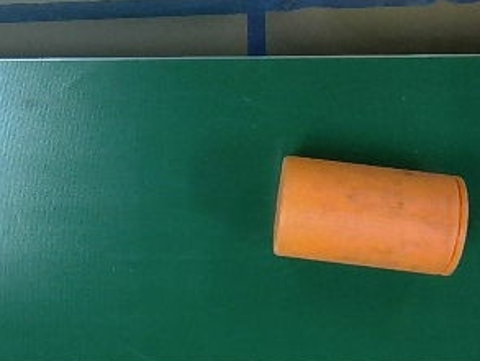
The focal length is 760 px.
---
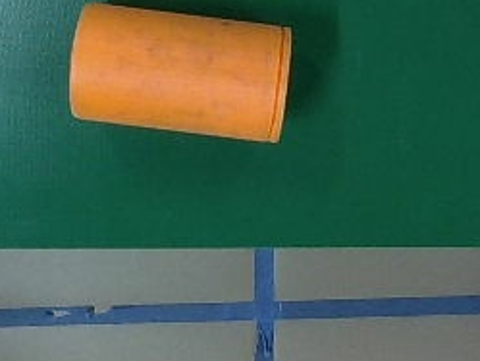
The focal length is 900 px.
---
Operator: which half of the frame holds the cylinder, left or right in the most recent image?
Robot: left
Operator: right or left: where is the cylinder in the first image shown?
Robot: right
